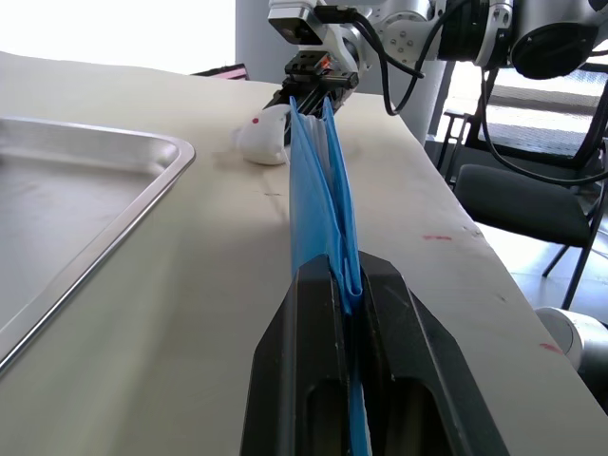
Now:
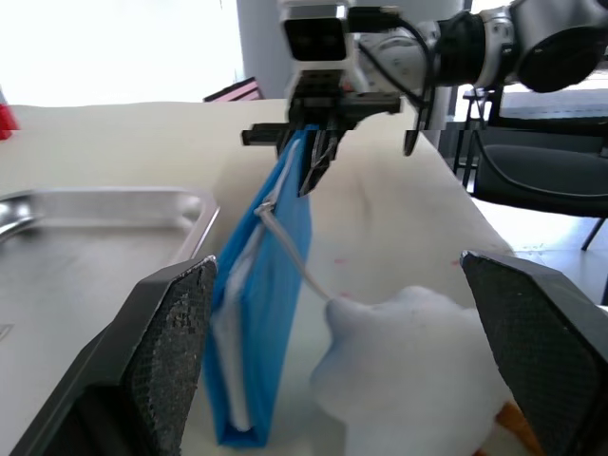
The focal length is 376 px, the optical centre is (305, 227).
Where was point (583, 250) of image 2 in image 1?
[544, 276]
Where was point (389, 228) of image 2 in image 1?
[366, 201]
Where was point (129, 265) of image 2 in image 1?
[93, 200]
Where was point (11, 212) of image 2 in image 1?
out of view
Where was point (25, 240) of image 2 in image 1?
out of view
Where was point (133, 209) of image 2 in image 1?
[106, 149]
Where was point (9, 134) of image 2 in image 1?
out of view
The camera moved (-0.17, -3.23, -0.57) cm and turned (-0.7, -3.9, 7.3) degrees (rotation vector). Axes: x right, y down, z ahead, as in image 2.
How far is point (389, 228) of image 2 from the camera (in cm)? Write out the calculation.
Match in image 1: (366, 201)
Lens distortion: small
With the camera's turn undone = (366, 201) rotated by (0.7, 3.9, -7.3) degrees = (388, 187)
Shift in y = 187 - 228 = -41 px
Pixels from centre = 187 - 227 = -40 px
Depth = (focal length · move down - pixels from centre · move ahead) / shift = (376 · (-3.23) - (-40) · (-0.57)) / (-41) = (-1214.48 - 22.8) / (-41) = -1237.28 / (-41) = 30.2 cm
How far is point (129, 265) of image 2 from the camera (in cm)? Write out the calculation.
Match in image 1: (93, 200)
Lens distortion: small
With the camera's turn undone = (93, 200) rotated by (0.7, 3.9, -7.3) degrees = (123, 221)
Shift in y = 221 - 265 = -44 px
Pixels from centre = 221 - 227 = -6 px
Depth = (focal length · move down - pixels from centre · move ahead) / shift = (376 · (-3.23) - (-6) · (-0.57)) / (-44) = (-1214.48 - 3.42) / (-44) = -1217.9 / (-44) = 27.7 cm
